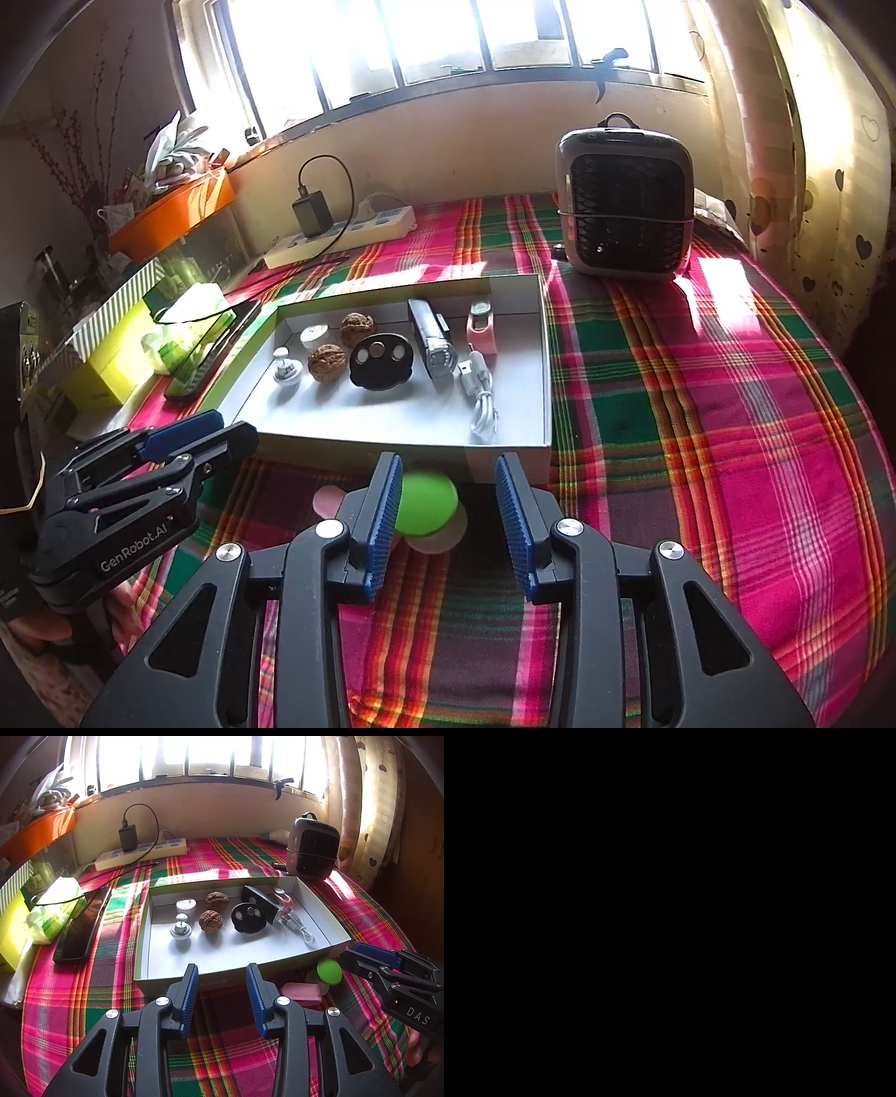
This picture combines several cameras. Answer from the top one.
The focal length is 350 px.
> How much distance separates the camera from the green disc located at (426, 501)?
From the lens, the green disc located at (426, 501) is about 141 mm away.
> The small grey heater located at (625, 204) vs the pink disc located at (328, 501), which is nearer the lens?
Of the small grey heater located at (625, 204) and the pink disc located at (328, 501), the one in front from the camera's view is the pink disc.
> distance from camera to pixel (570, 374)?
Pixel (570, 374) appears at a camera distance of 213 mm.
> Tell me how far it is between the green disc located at (426, 501) and the pink disc located at (328, 501).
The actual distance between the green disc located at (426, 501) and the pink disc located at (328, 501) is close to 54 mm.
> How far into the scene is pixel (602, 187), counting from the camera?
From where the picture was taken, pixel (602, 187) is about 220 mm away.
> What's the camera depth reading for pixel (204, 459)?
Measured from the camera, pixel (204, 459) is 127 mm away.
